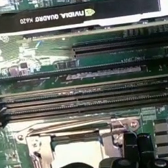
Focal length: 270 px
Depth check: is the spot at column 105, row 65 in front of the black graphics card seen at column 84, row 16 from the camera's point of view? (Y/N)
N

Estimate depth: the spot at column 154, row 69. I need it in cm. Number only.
18

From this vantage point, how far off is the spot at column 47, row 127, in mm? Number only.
229

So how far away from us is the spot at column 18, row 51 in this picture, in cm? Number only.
21

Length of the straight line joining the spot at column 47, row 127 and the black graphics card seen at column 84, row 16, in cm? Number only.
13

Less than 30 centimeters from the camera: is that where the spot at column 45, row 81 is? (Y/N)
Y

